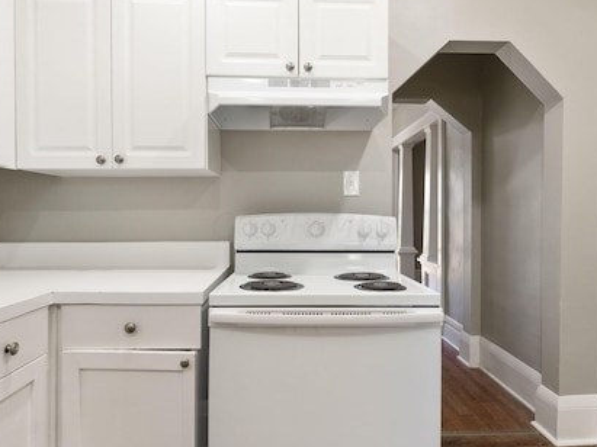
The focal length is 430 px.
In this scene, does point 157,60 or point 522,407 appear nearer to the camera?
point 157,60

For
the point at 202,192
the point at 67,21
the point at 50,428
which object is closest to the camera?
the point at 50,428

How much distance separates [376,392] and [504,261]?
6.48 feet

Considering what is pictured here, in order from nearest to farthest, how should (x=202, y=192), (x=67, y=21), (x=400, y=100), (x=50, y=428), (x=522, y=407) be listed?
(x=50, y=428) < (x=67, y=21) < (x=202, y=192) < (x=522, y=407) < (x=400, y=100)

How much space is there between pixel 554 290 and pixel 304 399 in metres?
1.59

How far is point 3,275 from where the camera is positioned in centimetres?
180

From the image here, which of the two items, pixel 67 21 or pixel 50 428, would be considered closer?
pixel 50 428

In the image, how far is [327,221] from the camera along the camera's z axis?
6.66 ft

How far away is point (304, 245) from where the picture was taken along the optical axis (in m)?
2.02

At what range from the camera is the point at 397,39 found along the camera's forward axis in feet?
7.12

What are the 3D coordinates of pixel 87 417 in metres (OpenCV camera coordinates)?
(-0.69, 0.63, 1.41)

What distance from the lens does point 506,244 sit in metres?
2.96

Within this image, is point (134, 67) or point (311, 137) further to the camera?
point (311, 137)

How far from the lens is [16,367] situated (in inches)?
49.0

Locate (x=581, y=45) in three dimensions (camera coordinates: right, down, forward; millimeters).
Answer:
(1468, -922, 2212)

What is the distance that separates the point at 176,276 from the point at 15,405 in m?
0.69

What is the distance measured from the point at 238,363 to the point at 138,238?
0.97 m

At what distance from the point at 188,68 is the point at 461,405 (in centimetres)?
249

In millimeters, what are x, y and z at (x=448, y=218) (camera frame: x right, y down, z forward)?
(1363, -47, 3898)

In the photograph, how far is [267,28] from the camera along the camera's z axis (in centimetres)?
182

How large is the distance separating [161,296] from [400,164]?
4.75 meters

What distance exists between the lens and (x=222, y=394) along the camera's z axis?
4.68ft

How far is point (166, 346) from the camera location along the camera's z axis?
142 centimetres
